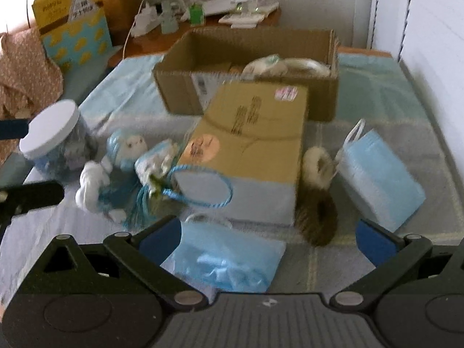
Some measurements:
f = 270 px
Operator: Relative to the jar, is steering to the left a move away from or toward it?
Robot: toward
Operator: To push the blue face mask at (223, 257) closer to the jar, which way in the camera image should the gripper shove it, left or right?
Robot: left
